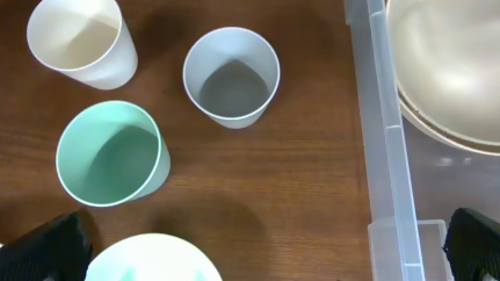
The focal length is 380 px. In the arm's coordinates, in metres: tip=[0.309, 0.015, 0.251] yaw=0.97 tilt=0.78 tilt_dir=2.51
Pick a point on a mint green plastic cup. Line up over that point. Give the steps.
Mint green plastic cup: pixel (111, 150)
Where the gripper would land: (261, 226)
Error right in the image: about -0.140 m
Error up in the image: about 0.066 m
Image right, in the arm's axes = (cos(yaw), sin(yaw)) = (cos(0.97), sin(0.97)) = (0.565, 0.825)
Image up, in the arm's axes = (-sin(yaw), cos(yaw)) = (-0.825, 0.565)
Move = error right * image right + error up * image up = -0.140 * (0.565, 0.825) + 0.066 * (-0.825, 0.565) = (-0.134, -0.078) m
New position = tip + move = (0.309, 0.015) + (-0.134, -0.078) = (0.175, -0.063) m
Distance to move = sqrt((-0.134)^2 + (-0.078)^2) = 0.155 m
Lined up before moving (within 0.02 m)? 0.155 >= 0.02, so no
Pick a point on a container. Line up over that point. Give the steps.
Container: pixel (430, 178)
Where the gripper would land: (261, 226)
Error right in the image: about 0.162 m
Error up in the image: about 0.045 m
Image right, in the arm's axes = (cos(yaw), sin(yaw)) = (cos(0.97), sin(0.97)) = (0.565, 0.825)
Image up, in the arm's axes = (-sin(yaw), cos(yaw)) = (-0.825, 0.565)
Move = error right * image right + error up * image up = 0.162 * (0.565, 0.825) + 0.045 * (-0.825, 0.565) = (0.054, 0.159) m
New position = tip + move = (0.309, 0.015) + (0.054, 0.159) = (0.363, 0.174) m
Distance to move = sqrt(0.054^2 + 0.159^2) = 0.168 m
Lined up before moving (within 0.02 m)? 0.168 >= 0.02, so no
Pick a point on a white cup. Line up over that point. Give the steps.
White cup: pixel (80, 43)
Where the gripper would land: (261, 226)
Error right in the image: about -0.176 m
Error up in the image: about 0.164 m
Image right, in the arm's axes = (cos(yaw), sin(yaw)) = (cos(0.97), sin(0.97)) = (0.565, 0.825)
Image up, in the arm's axes = (-sin(yaw), cos(yaw)) = (-0.825, 0.565)
Move = error right * image right + error up * image up = -0.176 * (0.565, 0.825) + 0.164 * (-0.825, 0.565) = (-0.235, -0.053) m
New position = tip + move = (0.309, 0.015) + (-0.235, -0.053) = (0.074, -0.038) m
Distance to move = sqrt((-0.235)^2 + (-0.053)^2) = 0.241 m
Lined up before moving (within 0.02 m)? 0.241 >= 0.02, so no
